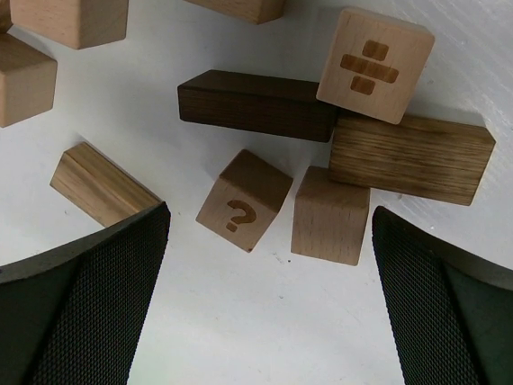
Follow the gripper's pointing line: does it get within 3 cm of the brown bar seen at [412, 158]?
No.
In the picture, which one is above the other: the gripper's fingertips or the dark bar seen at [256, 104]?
The dark bar seen at [256, 104].
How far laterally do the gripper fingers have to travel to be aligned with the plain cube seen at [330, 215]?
Right by 2.5 cm.
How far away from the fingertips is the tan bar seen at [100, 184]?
Approx. 10.0 cm.
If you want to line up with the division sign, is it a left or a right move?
Right.
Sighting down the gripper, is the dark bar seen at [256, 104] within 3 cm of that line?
No.
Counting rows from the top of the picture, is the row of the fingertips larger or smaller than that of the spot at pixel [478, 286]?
Smaller.
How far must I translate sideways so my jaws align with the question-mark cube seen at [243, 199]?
Left by 1.1 cm.
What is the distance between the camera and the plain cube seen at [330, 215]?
Approx. 14.1 cm.
